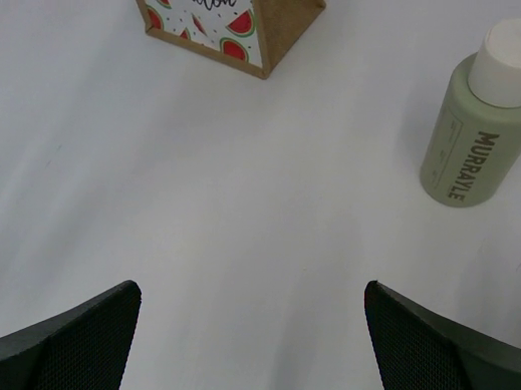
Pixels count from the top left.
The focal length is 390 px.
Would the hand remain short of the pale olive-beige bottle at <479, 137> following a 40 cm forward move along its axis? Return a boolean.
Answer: False
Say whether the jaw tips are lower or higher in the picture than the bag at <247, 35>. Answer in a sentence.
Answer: In the picture, the jaw tips appear lower than the bag at <247, 35>.
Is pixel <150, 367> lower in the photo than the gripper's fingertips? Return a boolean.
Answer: True.
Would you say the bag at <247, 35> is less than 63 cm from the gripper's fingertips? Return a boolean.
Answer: True
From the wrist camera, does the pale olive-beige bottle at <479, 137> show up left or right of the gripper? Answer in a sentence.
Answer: Relative to the gripper, the pale olive-beige bottle at <479, 137> is on the right.
